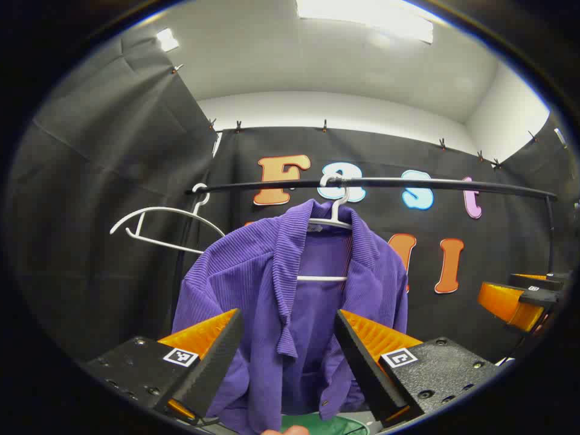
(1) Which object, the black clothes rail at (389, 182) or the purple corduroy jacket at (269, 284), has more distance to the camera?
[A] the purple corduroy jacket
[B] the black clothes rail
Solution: B
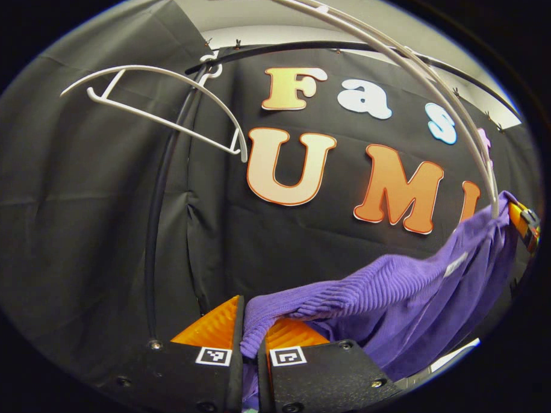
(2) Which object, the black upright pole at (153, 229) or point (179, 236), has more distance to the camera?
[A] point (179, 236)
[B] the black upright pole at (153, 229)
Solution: A
